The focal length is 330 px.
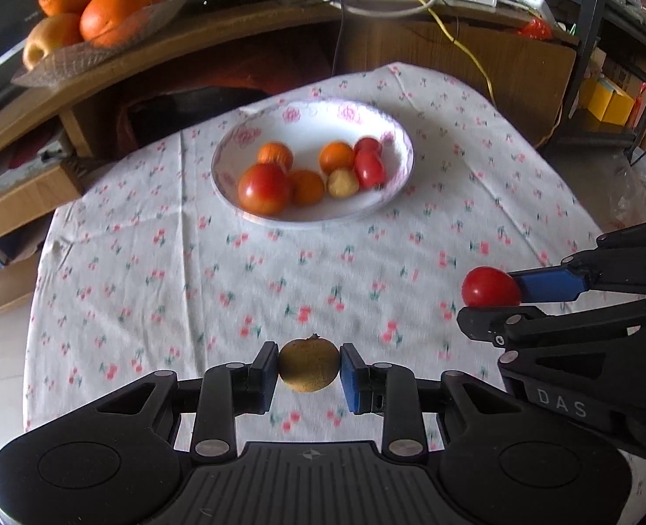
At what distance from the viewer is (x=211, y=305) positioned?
9.45 inches

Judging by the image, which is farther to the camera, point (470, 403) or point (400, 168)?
point (400, 168)

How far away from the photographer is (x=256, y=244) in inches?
10.67

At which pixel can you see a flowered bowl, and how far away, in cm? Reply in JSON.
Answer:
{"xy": [395, 127], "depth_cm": 29.9}

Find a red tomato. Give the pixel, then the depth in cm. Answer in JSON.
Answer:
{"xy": [490, 287], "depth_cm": 15.6}

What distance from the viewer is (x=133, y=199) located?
0.313 m

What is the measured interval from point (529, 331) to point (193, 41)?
0.385m

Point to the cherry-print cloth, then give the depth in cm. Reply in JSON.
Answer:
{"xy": [179, 286], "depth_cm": 25.0}

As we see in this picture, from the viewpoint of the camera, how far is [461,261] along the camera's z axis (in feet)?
0.823

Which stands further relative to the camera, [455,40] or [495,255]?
[455,40]

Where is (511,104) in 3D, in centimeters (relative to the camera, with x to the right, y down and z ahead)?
(33.9, -28.4, 46.9)

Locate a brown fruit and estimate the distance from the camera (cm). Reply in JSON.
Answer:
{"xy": [309, 364], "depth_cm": 14.0}

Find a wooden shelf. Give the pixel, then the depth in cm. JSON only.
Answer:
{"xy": [152, 48], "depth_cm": 26.1}

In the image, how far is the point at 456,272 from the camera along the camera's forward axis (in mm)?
245

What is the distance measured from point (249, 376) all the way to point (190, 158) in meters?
0.311

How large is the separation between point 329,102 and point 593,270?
304 mm

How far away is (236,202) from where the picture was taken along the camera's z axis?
0.841ft

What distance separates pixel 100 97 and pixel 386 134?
1.280 feet

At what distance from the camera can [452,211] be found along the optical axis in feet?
0.917

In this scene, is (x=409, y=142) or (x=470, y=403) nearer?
(x=470, y=403)

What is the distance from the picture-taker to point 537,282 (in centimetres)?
14.8

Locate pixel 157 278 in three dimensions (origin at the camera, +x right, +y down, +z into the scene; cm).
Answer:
(-14.1, 1.3, 25.5)
